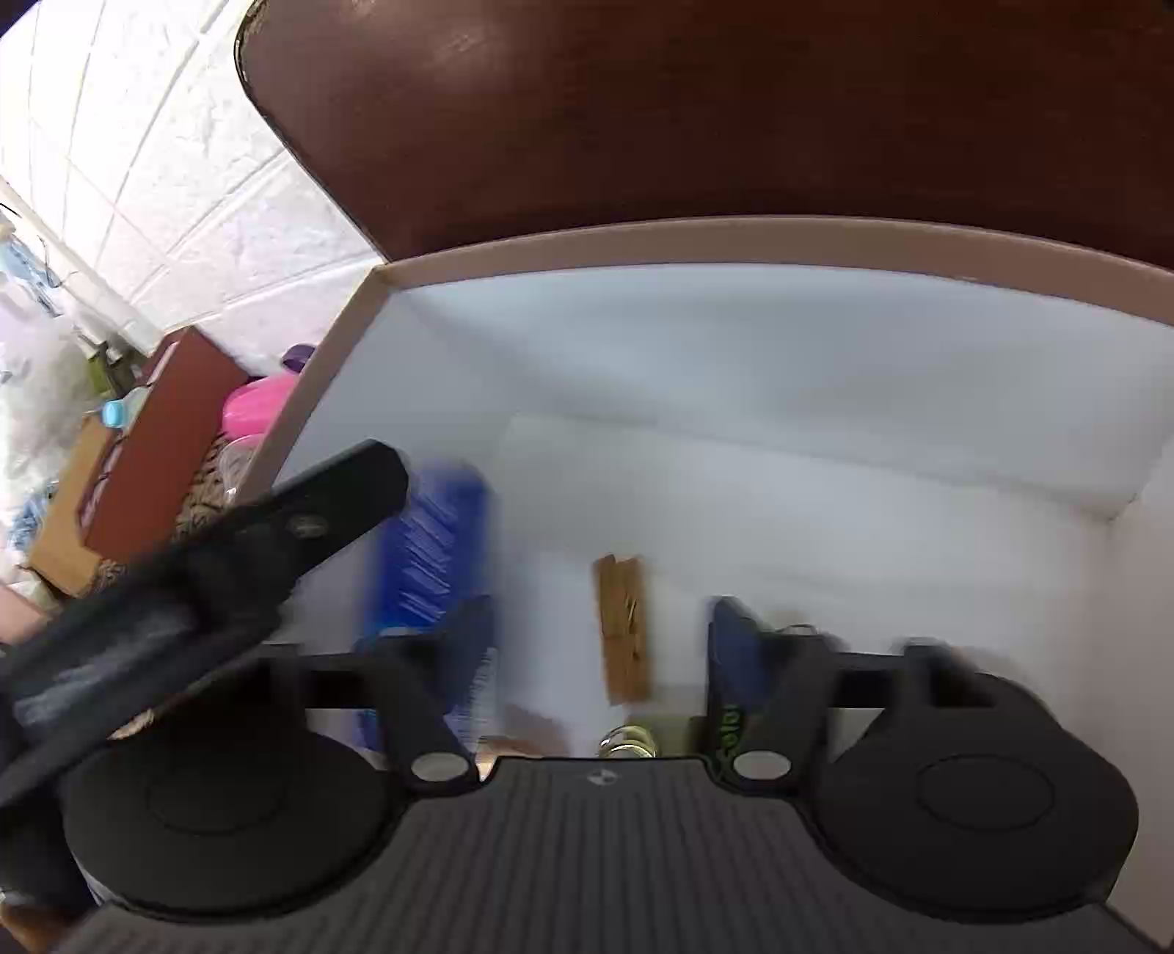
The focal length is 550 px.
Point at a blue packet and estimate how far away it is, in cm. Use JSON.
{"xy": [434, 544], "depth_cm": 24.3}
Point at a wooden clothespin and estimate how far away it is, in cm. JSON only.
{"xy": [624, 624], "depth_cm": 21.5}
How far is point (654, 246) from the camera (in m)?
0.156
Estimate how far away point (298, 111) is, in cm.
15.9
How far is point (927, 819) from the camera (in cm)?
4.1
